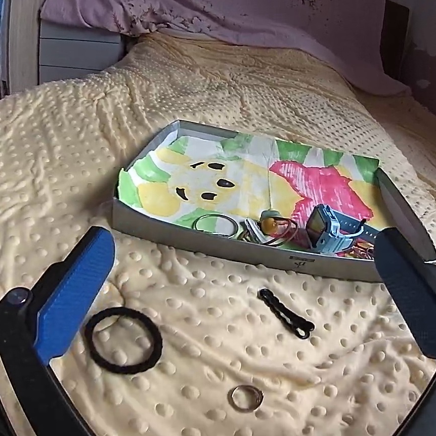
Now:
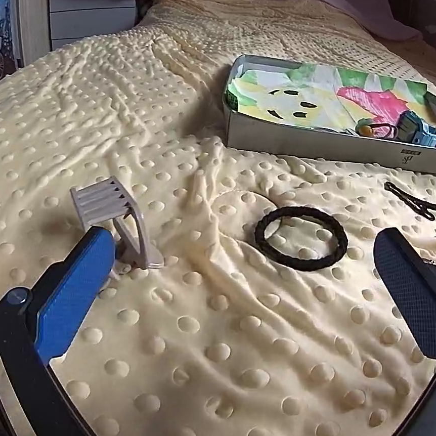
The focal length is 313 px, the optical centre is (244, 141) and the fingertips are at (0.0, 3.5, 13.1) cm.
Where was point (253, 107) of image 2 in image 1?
[161, 184]
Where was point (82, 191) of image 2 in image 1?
out of view
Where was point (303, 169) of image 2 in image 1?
[169, 266]
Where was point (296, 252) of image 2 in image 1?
[110, 352]
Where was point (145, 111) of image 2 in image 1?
[57, 179]
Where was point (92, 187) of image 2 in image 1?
out of view
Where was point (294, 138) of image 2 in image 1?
[167, 234]
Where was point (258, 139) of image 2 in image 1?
[134, 228]
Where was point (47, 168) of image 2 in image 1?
out of view
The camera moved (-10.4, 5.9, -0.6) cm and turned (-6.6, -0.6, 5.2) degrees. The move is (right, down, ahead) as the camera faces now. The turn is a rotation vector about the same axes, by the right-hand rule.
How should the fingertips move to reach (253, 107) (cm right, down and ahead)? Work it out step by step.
Match in image 1: (161, 184)
Lens distortion: small
With the camera's turn undone = (161, 184) rotated by (6.6, 0.6, -5.2) degrees = (168, 155)
Shift in x = 168 - 253 = -85 px
Pixels from centre = 168 - 244 = -76 px
Depth = (focal length * move right - pixels from centre * move ahead) / shift = (313 * (-10.4) - (-76) * (-0.6)) / (-85) = (-3255.2 - 45.6) / (-85) = -3300.8 / (-85) = 38.8 cm
Right of the camera = (x - centre x) * depth / focal length = (253 - 244) * 38.8 / 313 = 1.1 cm
Down from the camera = (y - centre y) * depth / focal length = (107 - 141) * 38.8 / 313 = -4.2 cm
From the fingertips = (right, down, depth) - fingertips = (1.1, -4.2, 38.8) - (0.0, 3.5, 13.1) = (1.1, -7.7, 25.7) cm
Between the fingers? no
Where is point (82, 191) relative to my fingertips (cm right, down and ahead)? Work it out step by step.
Match in image 1: out of view, so can't triangulate
Depth by eye: about 15.8 cm
Right of the camera: about -9.2 cm
Down from the camera: about 2.8 cm
From the fingertips = (right, down, depth) - fingertips = (-9.2, 2.8, 15.8) - (0.0, 3.5, 13.1) = (-9.2, -0.7, 2.7) cm
Between the fingers? no
